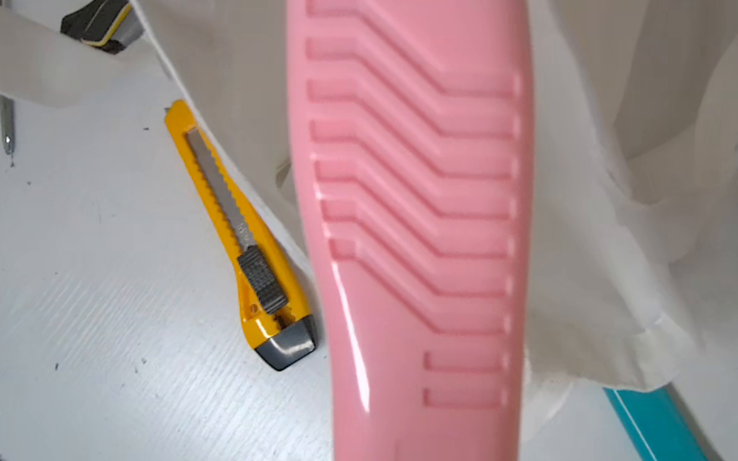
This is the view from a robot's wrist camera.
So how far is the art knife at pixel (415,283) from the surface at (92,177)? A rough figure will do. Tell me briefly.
The distance from the art knife at pixel (415,283) to the surface at (92,177) is 33 centimeters.
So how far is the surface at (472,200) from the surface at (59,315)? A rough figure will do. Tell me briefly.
The distance from the surface at (472,200) to the surface at (59,315) is 34 centimeters.
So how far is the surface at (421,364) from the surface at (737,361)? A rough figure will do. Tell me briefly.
The distance from the surface at (421,364) to the surface at (737,361) is 28 centimeters.
